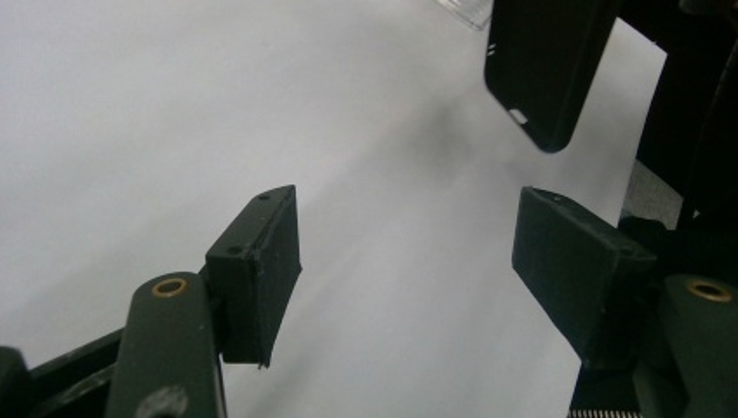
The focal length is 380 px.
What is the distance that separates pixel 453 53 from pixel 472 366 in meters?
0.23

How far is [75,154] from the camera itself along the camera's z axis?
15.9 centimetres

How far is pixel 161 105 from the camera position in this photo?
184mm

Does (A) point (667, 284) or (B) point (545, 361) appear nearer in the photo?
(A) point (667, 284)

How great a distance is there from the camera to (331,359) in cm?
15.2

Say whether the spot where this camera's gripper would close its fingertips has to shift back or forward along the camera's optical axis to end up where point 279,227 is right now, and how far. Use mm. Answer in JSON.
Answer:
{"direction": "back", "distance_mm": 24}

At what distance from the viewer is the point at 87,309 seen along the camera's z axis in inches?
5.25

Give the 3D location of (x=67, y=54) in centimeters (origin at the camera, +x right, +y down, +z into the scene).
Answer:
(-14.5, -7.4, 18.1)

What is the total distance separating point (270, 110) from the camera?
8.05 inches

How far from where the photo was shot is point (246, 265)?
0.07 meters

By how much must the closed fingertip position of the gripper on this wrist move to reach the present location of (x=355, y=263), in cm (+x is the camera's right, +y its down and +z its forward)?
(-1.6, 1.9, 6.4)

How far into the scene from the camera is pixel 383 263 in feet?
0.59

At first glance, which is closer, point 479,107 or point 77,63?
point 77,63

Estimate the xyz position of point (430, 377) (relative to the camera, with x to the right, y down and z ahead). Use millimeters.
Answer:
(27, 73, 161)

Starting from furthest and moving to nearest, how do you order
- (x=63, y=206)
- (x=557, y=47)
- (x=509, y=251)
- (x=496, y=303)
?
(x=509, y=251) → (x=496, y=303) → (x=557, y=47) → (x=63, y=206)

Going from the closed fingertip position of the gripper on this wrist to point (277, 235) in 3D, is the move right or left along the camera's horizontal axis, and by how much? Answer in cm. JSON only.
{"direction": "left", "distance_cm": 3.1}

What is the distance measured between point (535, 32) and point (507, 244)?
11.0 centimetres

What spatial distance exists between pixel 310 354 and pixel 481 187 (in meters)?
0.14

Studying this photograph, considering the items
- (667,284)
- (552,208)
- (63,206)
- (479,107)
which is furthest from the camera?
(479,107)

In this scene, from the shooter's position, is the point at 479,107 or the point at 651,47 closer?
the point at 479,107

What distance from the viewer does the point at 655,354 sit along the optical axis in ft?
0.22

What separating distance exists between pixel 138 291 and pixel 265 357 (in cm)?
2.8

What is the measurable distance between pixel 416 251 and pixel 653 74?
388 mm

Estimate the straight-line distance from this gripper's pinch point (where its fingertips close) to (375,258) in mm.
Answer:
71

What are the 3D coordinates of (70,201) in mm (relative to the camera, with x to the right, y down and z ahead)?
(-118, -3, 149)

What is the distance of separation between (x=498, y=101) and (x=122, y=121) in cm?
19.9

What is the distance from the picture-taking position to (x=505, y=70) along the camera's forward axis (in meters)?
0.21
